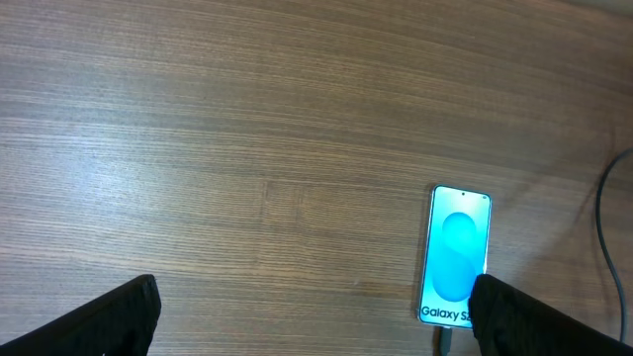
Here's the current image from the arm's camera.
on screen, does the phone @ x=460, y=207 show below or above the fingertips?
The phone @ x=460, y=207 appears above the fingertips in the shot.
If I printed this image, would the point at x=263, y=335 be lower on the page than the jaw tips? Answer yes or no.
Yes.
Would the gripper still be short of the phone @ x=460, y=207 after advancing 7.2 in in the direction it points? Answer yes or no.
Yes.
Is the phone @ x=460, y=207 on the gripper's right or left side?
Confirmed: right.
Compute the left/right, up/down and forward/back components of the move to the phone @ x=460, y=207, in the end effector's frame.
Move 6.2 in to the right, 4.3 in down and 9.1 in forward.
